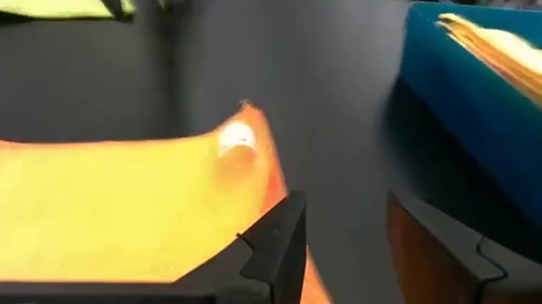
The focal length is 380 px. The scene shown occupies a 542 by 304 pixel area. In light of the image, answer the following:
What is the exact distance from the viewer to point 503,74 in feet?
0.774

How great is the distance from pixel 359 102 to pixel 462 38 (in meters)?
0.096

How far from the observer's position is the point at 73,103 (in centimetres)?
26.1

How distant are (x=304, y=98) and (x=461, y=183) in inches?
5.24

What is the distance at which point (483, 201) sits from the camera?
0.230m

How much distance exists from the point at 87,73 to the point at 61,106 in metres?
0.044

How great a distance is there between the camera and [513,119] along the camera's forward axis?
0.219 m

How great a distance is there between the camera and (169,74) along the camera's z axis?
304mm

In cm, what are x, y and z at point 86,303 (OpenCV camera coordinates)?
(-1.7, 1.4, 3.8)

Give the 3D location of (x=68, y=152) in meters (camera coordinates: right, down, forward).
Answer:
(-0.112, 0.000, 0.222)

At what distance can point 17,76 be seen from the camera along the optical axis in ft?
0.910

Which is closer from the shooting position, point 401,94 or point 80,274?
point 80,274

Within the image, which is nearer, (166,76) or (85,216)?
(85,216)

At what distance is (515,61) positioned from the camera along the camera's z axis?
9.03 inches

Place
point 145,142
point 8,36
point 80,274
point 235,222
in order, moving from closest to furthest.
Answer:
point 80,274 → point 235,222 → point 145,142 → point 8,36

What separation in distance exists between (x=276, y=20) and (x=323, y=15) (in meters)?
0.068

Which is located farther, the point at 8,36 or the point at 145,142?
the point at 8,36

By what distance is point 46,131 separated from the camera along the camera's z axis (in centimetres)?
23.7

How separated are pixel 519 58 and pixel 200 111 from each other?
0.220 meters

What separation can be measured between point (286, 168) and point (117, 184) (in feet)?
0.312

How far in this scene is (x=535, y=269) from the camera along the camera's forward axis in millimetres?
58

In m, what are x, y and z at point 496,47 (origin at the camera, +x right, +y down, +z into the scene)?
(0.161, -0.075, 0.251)

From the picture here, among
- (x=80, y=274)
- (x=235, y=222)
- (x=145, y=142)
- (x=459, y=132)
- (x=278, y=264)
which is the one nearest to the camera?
(x=278, y=264)
